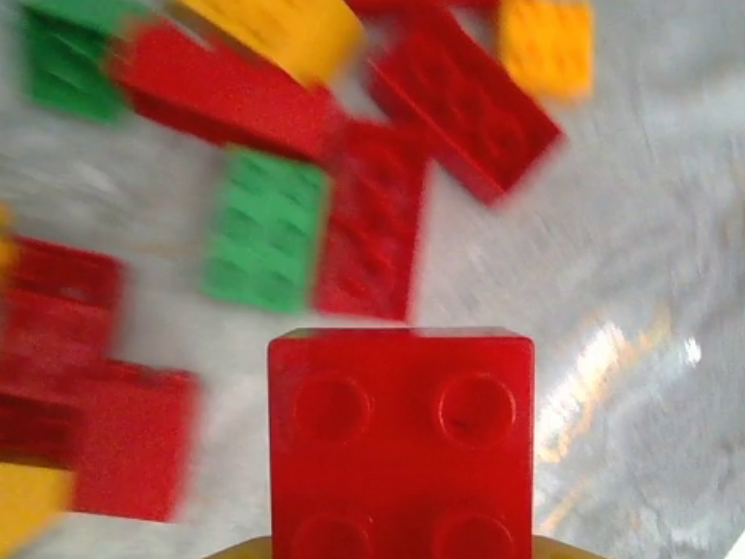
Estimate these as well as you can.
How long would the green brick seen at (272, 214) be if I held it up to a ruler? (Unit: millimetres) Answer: 47 mm
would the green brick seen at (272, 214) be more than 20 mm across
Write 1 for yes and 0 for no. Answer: 1
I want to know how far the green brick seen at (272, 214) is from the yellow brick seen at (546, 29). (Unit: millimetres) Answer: 114 mm
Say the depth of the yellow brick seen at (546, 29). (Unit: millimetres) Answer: 215 mm
